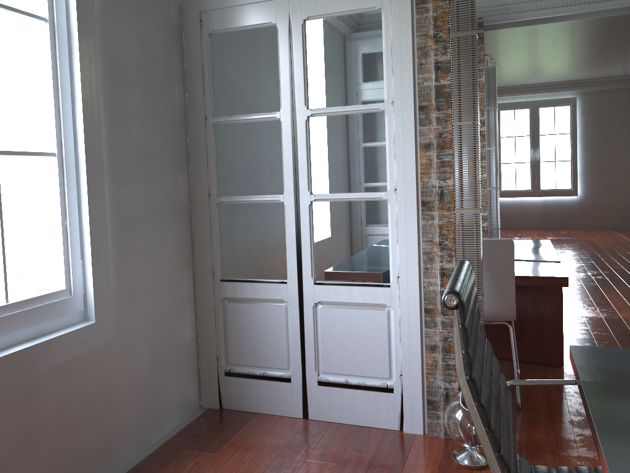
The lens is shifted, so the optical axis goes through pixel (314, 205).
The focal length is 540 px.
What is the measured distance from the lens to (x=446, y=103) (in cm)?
250

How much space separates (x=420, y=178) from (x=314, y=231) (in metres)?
0.61

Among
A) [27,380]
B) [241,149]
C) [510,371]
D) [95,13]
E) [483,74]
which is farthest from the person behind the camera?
[483,74]

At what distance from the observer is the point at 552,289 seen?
3.47 m

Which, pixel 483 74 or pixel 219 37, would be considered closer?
pixel 219 37

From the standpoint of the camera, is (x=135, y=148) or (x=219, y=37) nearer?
(x=135, y=148)

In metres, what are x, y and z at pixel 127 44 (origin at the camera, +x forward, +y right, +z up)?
(2.56, -0.88, 0.76)

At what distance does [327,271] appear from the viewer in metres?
2.79

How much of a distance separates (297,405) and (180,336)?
2.37 feet

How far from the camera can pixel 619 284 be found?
5817 mm

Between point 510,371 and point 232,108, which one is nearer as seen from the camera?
point 232,108

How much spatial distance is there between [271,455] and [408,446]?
64 centimetres

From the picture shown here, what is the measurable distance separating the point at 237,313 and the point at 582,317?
3.16m

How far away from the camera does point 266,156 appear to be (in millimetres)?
2870

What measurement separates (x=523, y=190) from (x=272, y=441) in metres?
9.95

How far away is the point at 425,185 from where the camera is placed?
2557mm

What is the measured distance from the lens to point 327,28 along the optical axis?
2712 mm

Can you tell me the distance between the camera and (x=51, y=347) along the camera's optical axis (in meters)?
2.11

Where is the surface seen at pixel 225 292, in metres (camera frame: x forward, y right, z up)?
(2.99, -0.49, -0.47)

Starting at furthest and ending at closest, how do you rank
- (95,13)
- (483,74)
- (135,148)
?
(483,74), (135,148), (95,13)

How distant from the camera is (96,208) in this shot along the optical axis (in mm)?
2348

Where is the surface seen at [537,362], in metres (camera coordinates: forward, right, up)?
(3.55, 1.45, -1.02)

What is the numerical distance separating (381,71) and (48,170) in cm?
159
